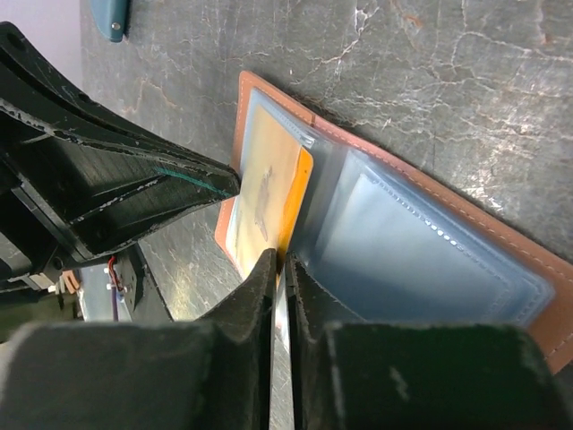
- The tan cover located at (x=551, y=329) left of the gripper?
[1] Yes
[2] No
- [2]
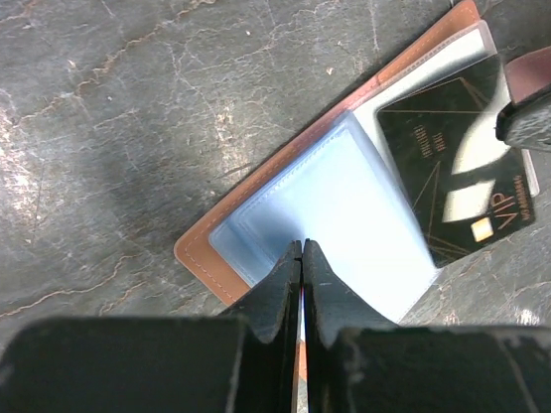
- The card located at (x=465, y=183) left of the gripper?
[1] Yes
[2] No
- [2]
